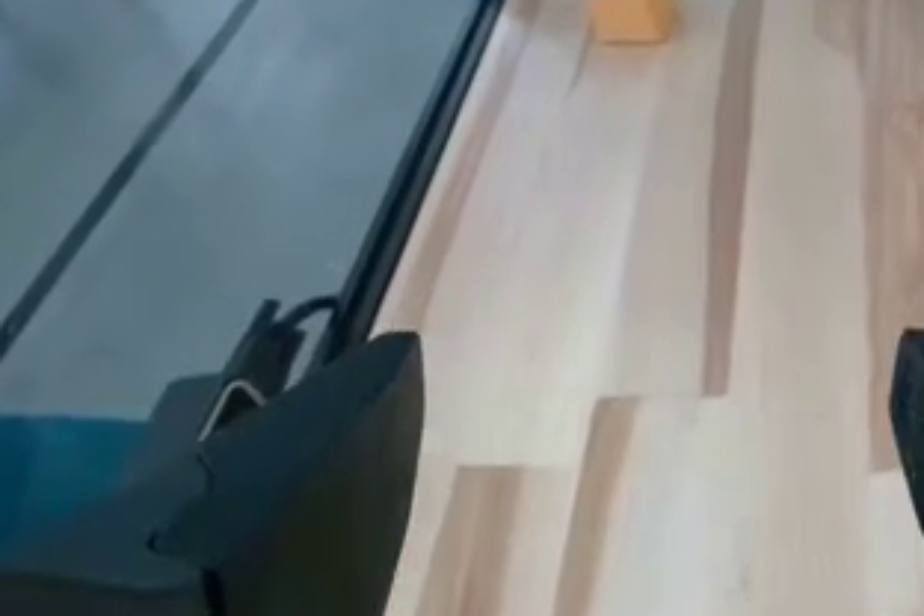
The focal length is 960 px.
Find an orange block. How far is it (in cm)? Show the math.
Position in the image: (629, 1)
Edges: (590, 0), (673, 0)
Apparent size = 673 - 590 = 83 px
Actual size ~ 3.9 cm
Depth = focal length * actual size / apparent size = 960 * 3.9 / 83 = 45.1 cm
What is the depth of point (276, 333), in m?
0.341
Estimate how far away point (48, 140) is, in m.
2.463
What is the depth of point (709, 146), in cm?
39.0
